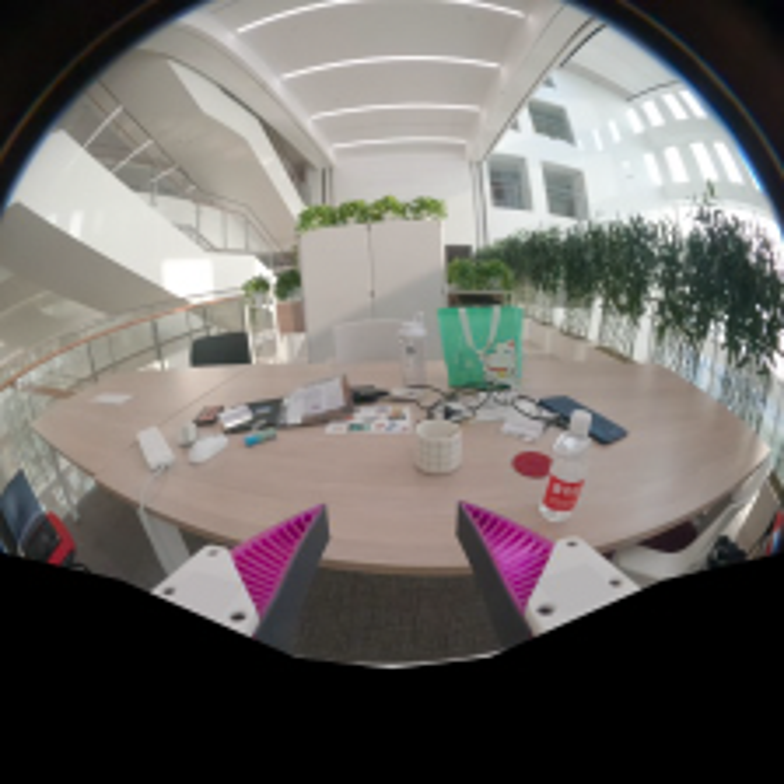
To fit around the teal bag, the fingers should spread 22.6 cm.
In terms of distance to the camera, between the teal bag and the red round lid the larger belongs to the teal bag.
